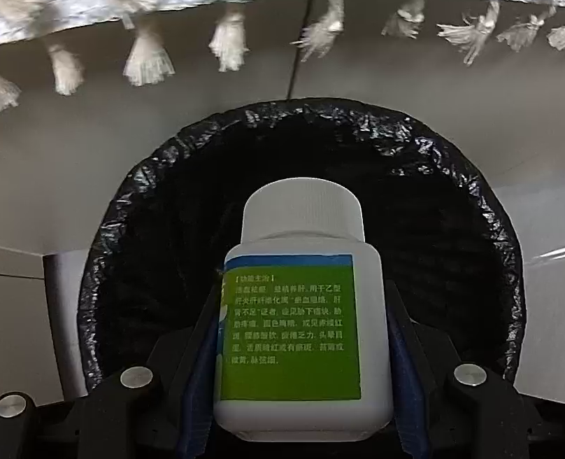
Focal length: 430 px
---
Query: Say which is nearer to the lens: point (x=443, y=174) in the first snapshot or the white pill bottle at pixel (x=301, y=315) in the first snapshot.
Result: The white pill bottle at pixel (x=301, y=315) in the first snapshot.
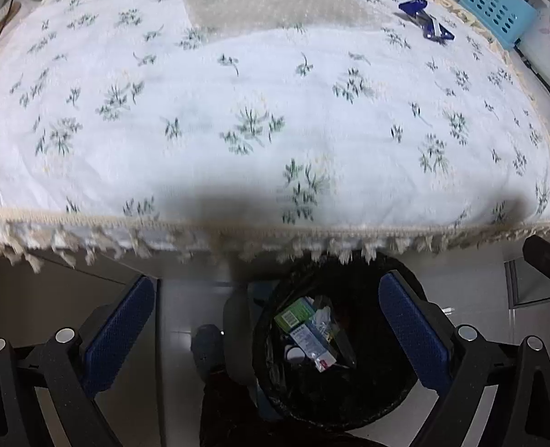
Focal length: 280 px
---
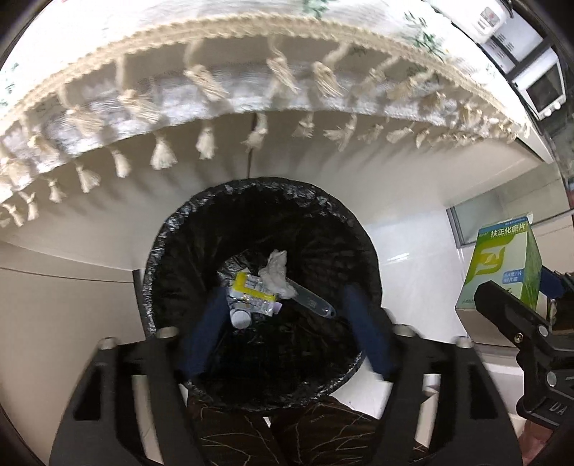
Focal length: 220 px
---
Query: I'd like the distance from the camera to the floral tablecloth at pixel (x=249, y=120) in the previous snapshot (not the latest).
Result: 196 millimeters.
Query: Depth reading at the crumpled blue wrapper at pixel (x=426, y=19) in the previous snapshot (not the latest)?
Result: 273 millimeters.
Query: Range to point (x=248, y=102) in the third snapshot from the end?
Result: 248 millimeters.
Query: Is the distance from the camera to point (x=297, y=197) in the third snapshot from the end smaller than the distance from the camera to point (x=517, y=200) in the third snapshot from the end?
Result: Yes.
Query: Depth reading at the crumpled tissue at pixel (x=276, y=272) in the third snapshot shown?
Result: 414 millimeters.
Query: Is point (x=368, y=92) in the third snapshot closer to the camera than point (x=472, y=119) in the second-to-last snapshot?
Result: Yes.
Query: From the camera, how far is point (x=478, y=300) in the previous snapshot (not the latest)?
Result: 1075 millimeters.
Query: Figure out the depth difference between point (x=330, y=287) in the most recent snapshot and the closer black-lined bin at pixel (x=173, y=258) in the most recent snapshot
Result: 96 millimeters.
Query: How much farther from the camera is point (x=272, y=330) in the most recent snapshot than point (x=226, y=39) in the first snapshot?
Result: 252 millimeters.
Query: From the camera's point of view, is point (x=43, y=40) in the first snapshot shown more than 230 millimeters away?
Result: No.
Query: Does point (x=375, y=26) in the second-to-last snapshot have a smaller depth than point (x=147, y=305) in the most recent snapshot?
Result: No.
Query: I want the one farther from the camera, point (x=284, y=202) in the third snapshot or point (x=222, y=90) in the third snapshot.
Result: Point (x=284, y=202) in the third snapshot.
